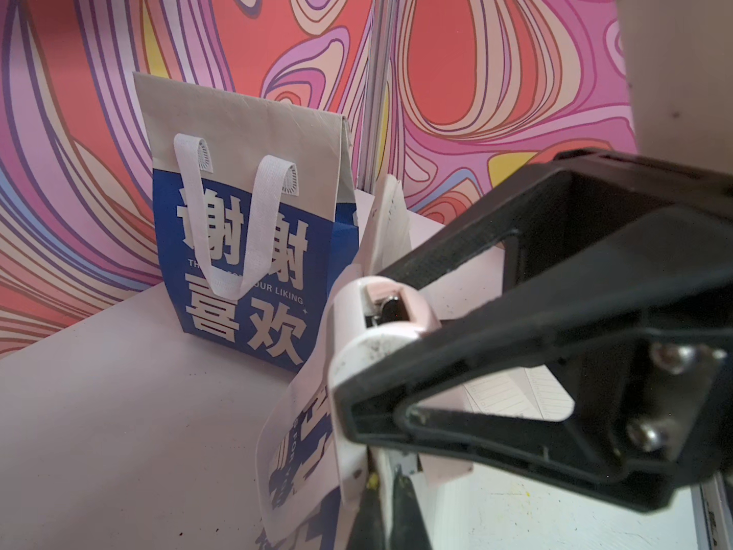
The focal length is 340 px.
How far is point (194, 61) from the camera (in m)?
0.457
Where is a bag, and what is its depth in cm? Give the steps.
Position in the image: (253, 182)
Endpoints: (239, 94), (277, 365)
Apparent span = sqrt((277 - 239)^2 + (365 - 94)^2) = 274 px
True span: about 25.1 cm
Distance = focal length * true span / apparent span = 340 * 25.1 / 274 = 31.1 cm
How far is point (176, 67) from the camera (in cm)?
44.3
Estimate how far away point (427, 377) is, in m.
0.082
